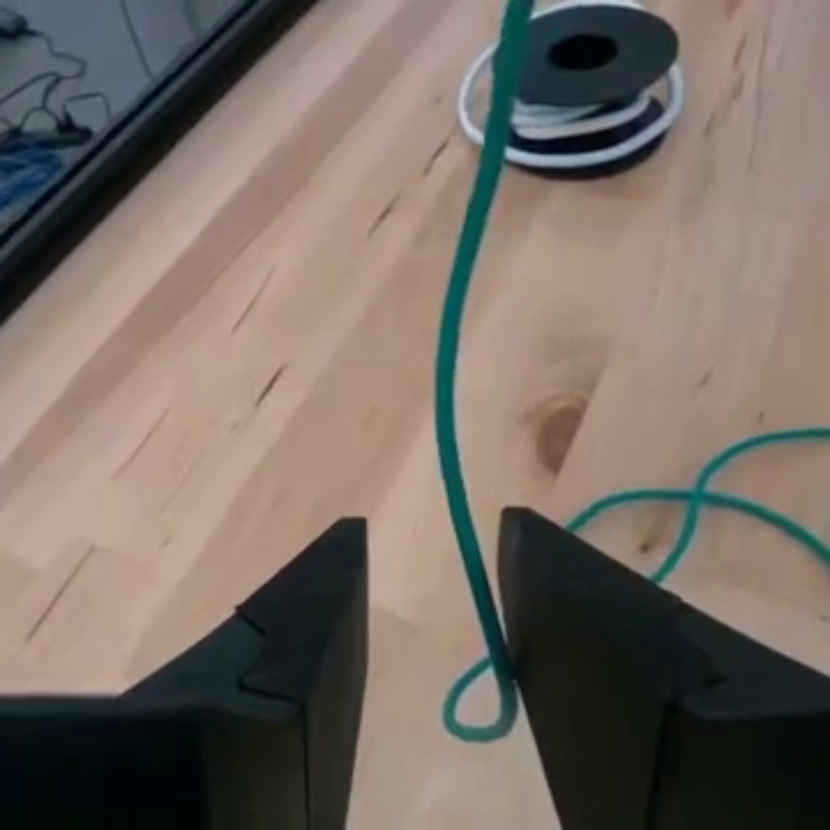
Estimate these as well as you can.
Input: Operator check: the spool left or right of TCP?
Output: right
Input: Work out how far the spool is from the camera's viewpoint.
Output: 27.2 cm
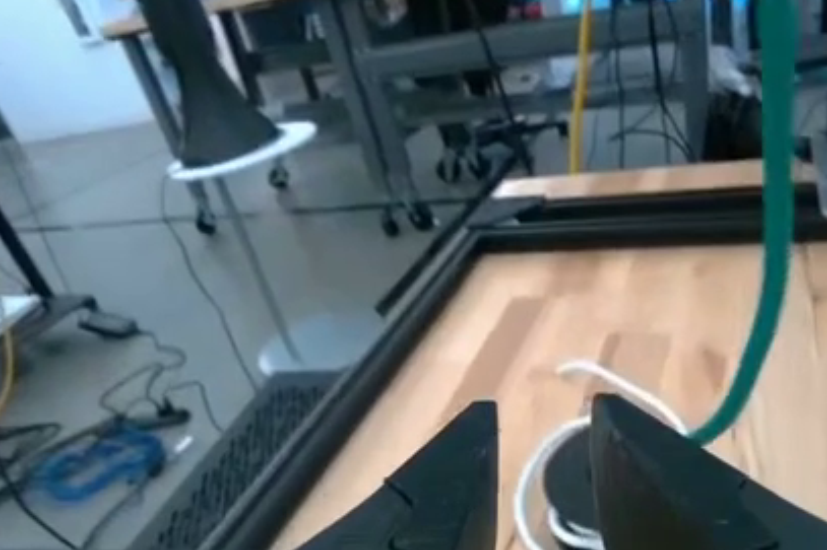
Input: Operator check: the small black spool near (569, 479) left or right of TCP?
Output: right
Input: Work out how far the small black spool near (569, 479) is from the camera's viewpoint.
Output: 29.9 cm
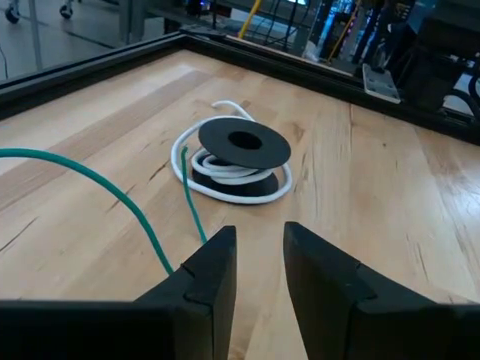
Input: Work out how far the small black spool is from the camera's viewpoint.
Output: 24.0 cm
